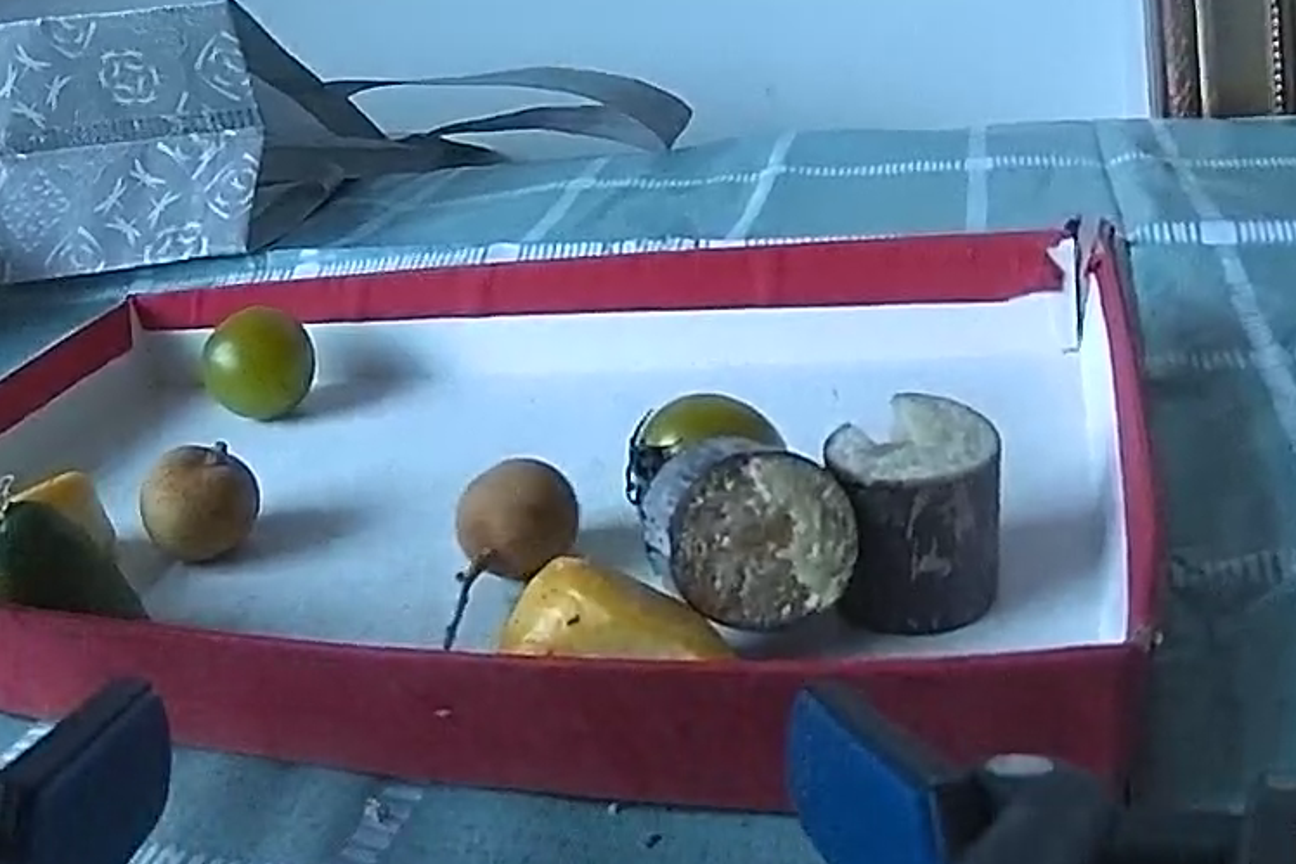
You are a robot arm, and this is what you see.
Which vertical edge of the frame is the closest one to the brown fruit at pixel [200, 499], right or left?
A) right
B) left
B) left
If every pixel's y were replaced by height minus y, which side would the tray at pixel [297, 648] land on, right or left?
A) left
B) right
A) left
